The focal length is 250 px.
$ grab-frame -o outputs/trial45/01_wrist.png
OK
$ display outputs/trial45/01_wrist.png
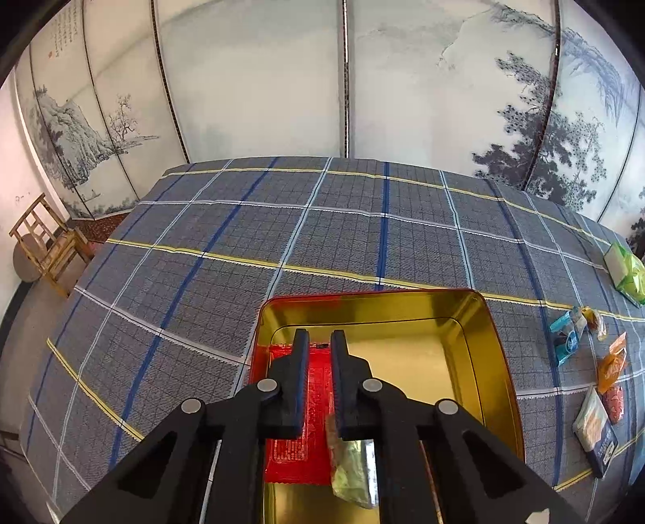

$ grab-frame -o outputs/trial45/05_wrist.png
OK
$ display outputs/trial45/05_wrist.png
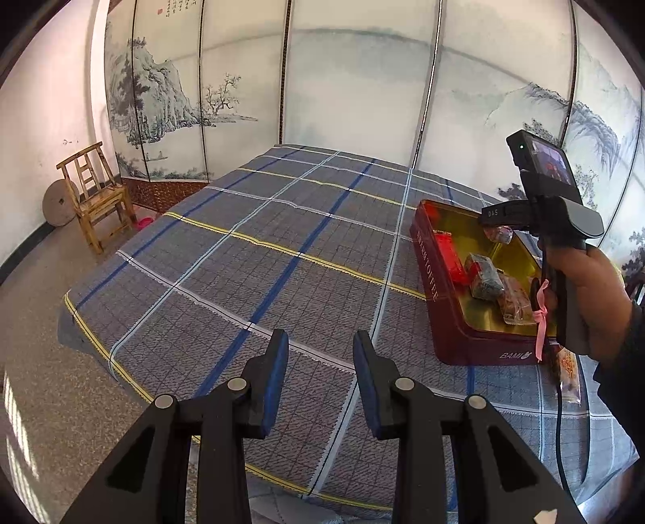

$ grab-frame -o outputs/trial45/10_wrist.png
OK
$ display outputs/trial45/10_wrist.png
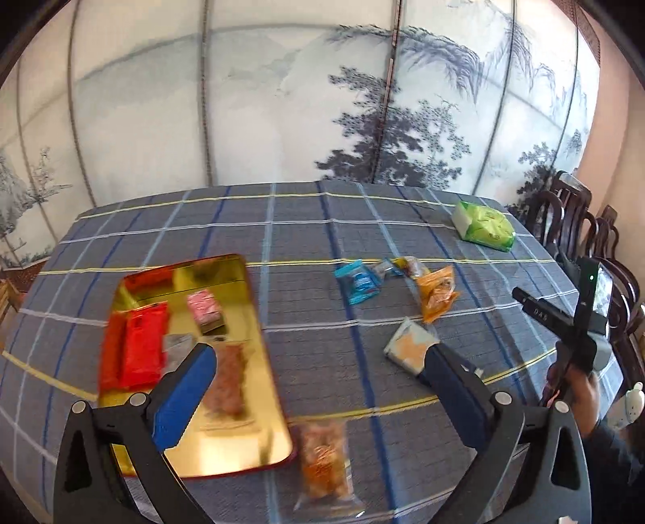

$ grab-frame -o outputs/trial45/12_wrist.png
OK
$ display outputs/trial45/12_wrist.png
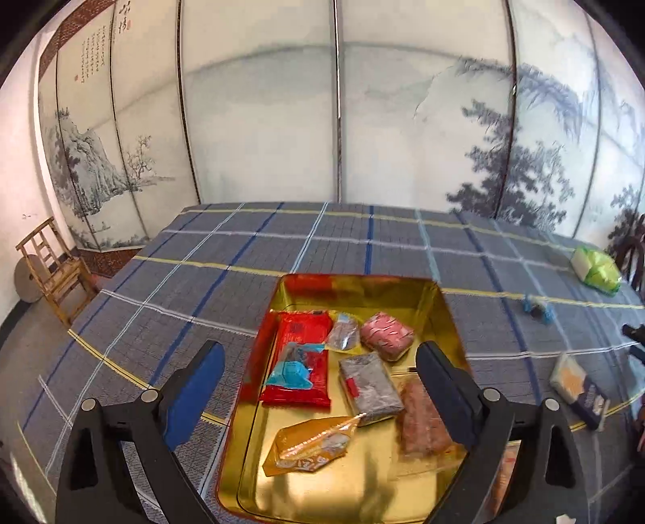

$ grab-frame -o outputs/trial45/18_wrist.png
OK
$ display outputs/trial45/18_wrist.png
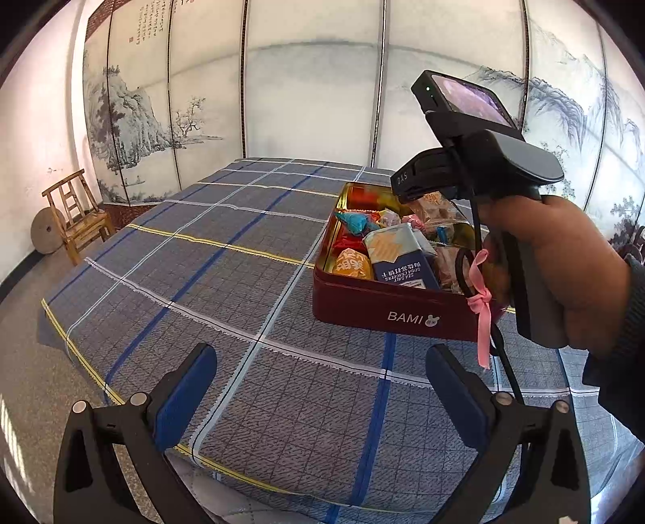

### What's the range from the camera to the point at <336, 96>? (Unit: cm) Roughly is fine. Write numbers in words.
Sixty-seven centimetres

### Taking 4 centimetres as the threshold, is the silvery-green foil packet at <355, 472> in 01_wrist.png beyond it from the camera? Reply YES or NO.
YES

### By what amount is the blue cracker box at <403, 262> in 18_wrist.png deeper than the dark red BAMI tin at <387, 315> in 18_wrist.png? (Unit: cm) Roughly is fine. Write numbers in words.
Four centimetres

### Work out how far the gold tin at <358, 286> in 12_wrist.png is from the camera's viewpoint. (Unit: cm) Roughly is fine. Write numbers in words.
Twenty-seven centimetres

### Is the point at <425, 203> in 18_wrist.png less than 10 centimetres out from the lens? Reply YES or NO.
NO

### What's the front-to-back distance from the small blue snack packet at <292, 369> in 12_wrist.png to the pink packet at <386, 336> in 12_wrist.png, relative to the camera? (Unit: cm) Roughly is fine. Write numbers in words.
Four centimetres

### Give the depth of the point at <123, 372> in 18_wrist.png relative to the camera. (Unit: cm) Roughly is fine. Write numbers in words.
Fifteen centimetres

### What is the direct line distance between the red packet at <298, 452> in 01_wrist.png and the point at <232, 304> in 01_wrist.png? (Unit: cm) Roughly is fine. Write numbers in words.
Fifteen centimetres

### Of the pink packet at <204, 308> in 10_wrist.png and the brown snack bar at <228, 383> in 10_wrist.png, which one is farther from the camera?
The pink packet

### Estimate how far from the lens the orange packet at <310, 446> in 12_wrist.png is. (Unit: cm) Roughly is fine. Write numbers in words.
Fourteen centimetres

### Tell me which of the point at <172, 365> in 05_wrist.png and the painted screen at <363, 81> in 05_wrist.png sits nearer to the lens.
The point at <172, 365> in 05_wrist.png

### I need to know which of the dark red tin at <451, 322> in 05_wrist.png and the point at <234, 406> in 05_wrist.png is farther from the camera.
The dark red tin at <451, 322> in 05_wrist.png

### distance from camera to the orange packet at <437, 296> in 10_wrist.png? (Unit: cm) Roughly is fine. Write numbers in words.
Twenty-nine centimetres

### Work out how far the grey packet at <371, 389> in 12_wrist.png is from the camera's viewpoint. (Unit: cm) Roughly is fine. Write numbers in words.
Eighteen centimetres

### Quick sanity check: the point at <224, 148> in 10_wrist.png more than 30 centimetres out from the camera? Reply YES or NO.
YES

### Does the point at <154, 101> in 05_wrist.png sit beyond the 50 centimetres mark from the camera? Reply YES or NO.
YES

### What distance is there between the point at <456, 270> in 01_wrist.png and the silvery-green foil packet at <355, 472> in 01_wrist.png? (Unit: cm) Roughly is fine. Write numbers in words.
Twenty-three centimetres

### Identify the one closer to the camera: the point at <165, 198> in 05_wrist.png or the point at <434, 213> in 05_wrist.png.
The point at <434, 213> in 05_wrist.png

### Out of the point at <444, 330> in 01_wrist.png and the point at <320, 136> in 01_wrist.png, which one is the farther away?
The point at <320, 136> in 01_wrist.png

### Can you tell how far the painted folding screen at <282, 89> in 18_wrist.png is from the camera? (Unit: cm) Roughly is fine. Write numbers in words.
Sixty-eight centimetres

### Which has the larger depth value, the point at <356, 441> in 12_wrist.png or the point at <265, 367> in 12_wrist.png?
The point at <265, 367> in 12_wrist.png

